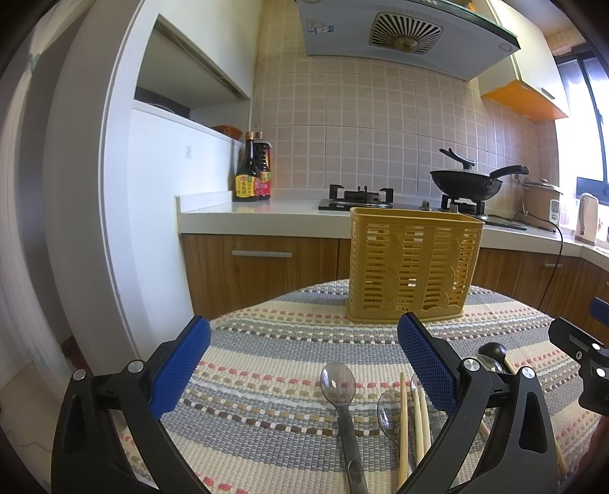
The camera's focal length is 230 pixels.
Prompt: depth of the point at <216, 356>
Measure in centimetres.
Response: 23.7 centimetres

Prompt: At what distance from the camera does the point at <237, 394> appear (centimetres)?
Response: 18.8 centimetres

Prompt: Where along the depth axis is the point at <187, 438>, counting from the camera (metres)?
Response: 0.130 metres

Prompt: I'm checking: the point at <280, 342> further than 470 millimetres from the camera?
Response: no

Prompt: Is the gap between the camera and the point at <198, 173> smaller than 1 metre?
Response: yes

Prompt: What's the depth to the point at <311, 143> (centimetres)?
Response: 100.4 centimetres

